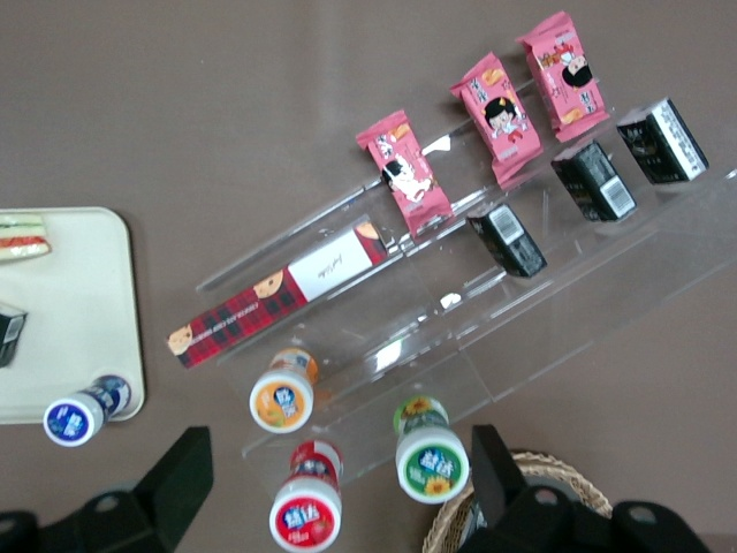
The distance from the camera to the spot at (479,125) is 46 centimeters.
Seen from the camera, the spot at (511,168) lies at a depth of 47 centimeters.
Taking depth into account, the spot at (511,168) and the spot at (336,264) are 21 centimeters apart.
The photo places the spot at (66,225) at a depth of 53 centimeters.
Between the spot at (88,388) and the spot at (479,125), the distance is 54 centimeters.
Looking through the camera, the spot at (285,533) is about 34 centimeters away.
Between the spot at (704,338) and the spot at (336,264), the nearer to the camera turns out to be the spot at (336,264).
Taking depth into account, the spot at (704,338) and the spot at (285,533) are 55 centimeters apart.
